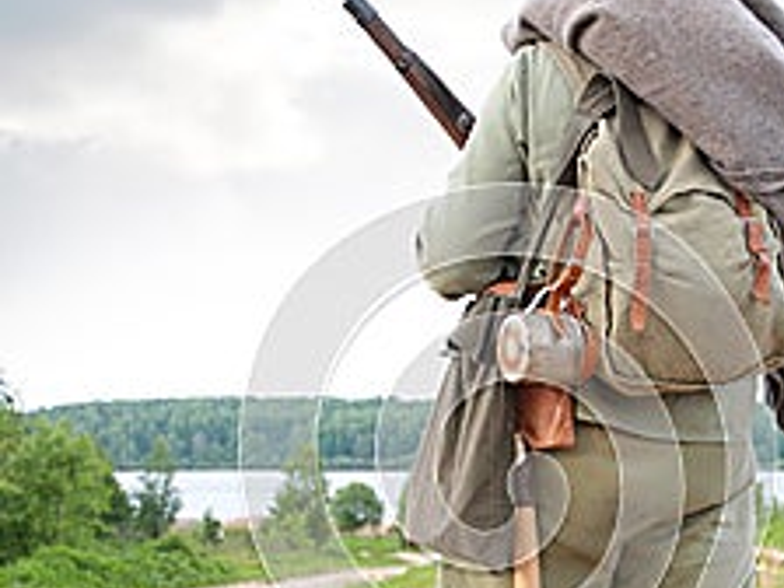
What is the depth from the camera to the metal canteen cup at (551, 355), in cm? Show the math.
Edge pixels: (495, 350), (596, 350)
Actual size across the view ≈ 16.0 cm
Apparent size = 596 − 495 = 101 px
Focal length ≈ 1750 px
Distance = focal length × actual size ÷ apparent size = 1750 × 16.0 ÷ 101 = 277.2 cm
